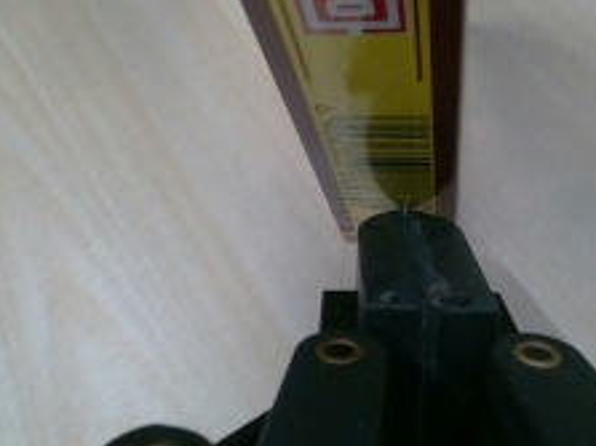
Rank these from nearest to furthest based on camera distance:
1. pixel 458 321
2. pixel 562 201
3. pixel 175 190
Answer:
1. pixel 458 321
2. pixel 562 201
3. pixel 175 190

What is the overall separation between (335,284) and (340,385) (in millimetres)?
58

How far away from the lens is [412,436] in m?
0.074

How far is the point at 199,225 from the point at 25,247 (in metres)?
0.042

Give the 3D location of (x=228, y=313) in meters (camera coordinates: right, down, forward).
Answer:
(-0.014, 0.019, 0.124)

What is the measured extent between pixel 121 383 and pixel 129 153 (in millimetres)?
54

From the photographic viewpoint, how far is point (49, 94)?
15.7 centimetres

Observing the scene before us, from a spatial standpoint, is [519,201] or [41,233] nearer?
[519,201]

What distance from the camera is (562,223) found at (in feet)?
0.381

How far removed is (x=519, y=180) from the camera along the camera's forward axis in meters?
0.121

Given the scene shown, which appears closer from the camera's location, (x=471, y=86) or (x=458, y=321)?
(x=458, y=321)

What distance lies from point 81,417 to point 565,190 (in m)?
0.110

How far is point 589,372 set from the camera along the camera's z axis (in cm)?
6.2

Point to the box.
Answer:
(370, 41)

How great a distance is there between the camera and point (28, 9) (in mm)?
171

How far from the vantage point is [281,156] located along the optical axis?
0.136 metres

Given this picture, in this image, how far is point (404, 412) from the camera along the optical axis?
7.4 cm

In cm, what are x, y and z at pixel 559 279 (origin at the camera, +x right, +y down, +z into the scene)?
(5.2, 1.1, 11.2)
